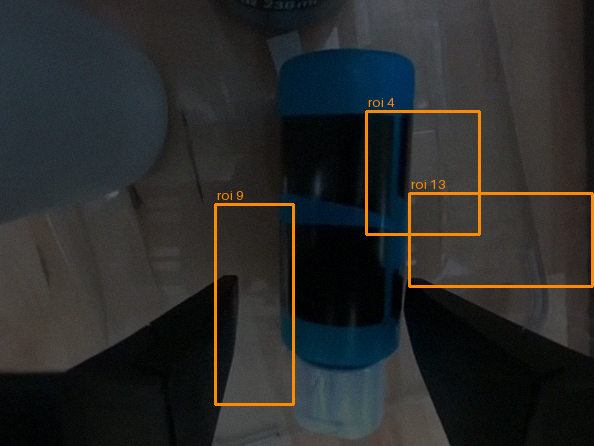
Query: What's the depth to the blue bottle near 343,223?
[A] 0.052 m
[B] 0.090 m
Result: B
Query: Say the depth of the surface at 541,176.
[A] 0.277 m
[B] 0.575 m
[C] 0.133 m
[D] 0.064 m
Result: C
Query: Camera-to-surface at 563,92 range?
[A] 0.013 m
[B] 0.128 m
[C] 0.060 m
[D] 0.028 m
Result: B
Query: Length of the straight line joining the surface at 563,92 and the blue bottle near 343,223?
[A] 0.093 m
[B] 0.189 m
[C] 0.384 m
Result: A
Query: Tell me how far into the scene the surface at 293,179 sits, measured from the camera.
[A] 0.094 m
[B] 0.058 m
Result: A
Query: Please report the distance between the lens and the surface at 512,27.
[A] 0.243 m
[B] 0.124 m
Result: B
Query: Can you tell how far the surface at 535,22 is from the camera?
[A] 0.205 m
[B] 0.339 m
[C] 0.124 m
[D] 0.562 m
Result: C
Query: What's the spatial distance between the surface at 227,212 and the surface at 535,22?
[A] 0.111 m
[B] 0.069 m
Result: A
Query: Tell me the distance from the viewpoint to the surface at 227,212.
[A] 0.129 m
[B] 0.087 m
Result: A
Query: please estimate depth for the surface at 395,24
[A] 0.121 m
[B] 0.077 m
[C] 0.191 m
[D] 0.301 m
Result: A
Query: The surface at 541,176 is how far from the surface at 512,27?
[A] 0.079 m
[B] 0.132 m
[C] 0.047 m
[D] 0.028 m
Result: C
